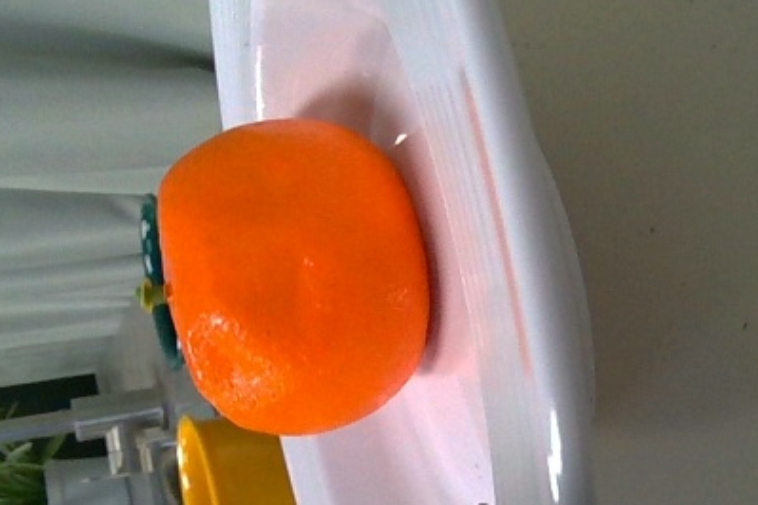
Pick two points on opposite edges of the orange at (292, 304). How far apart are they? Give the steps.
Physical span ≈ 6.6 cm
Opposite edges: (243, 125), (328, 432)
Span in pixels = √((328 - 243)² + (432 - 125)²) = 319 px
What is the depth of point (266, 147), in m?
0.149
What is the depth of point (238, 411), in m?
0.155
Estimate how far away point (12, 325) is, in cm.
101.6
